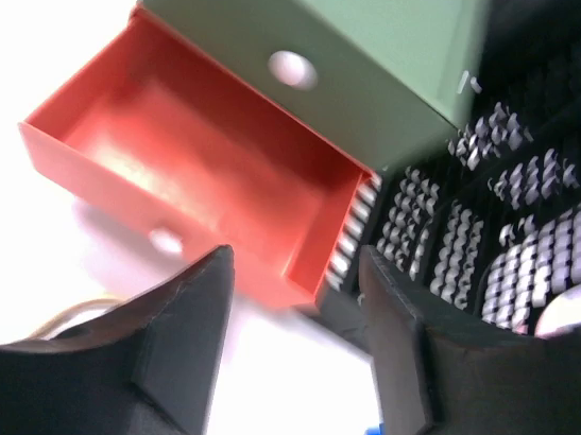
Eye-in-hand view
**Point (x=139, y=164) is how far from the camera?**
approximately 29.1 centimeters

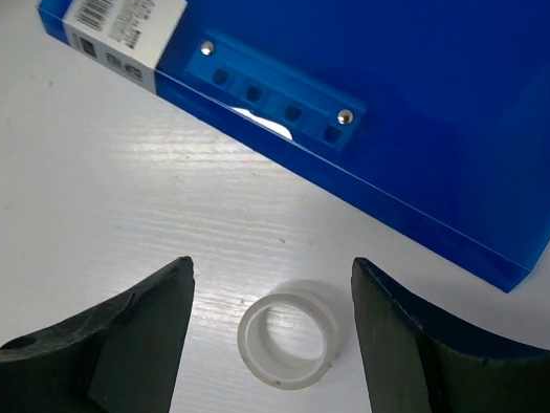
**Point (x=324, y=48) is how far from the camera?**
approximately 21.6 centimeters

